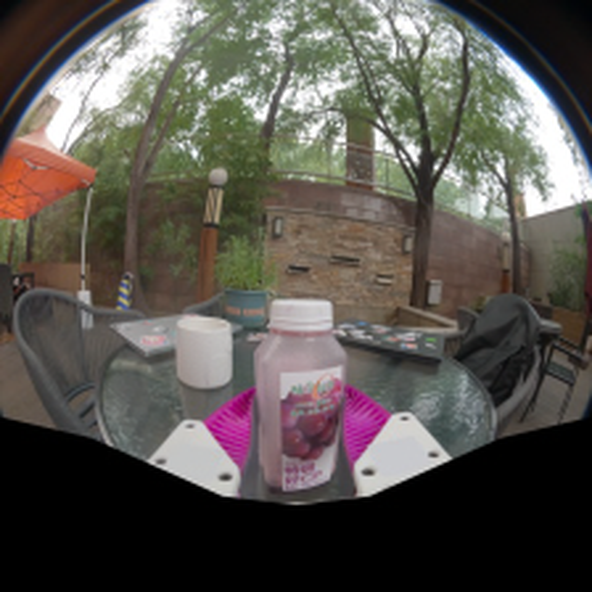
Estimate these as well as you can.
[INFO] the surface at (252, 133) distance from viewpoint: 2.80 m.
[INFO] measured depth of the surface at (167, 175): 2.77 m.
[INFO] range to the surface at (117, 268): 2.80 m.
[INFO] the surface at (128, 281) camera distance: 2.51 m.
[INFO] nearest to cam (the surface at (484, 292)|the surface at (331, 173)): The surface at (331, 173).
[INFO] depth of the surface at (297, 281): 3.58 m.
